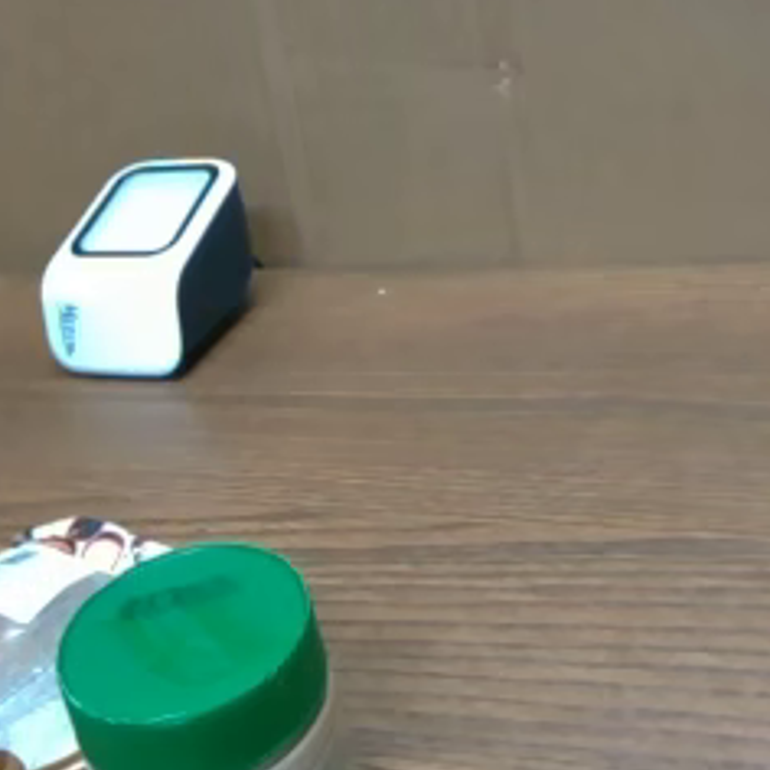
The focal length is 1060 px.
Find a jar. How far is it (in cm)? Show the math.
Pixel: (194, 663)
Opposite edges: (89, 764), (331, 707)
Size in the image = √((331 - 89)² + (764 - 707)²) = 249 px
Actual size ≈ 5.9 cm
Distance from the camera = focal length × actual size / size in the image = 1060 × 5.9 / 249 = 25.1 cm
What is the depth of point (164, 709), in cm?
24.3
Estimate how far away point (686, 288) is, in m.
0.584
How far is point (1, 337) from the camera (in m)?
0.675
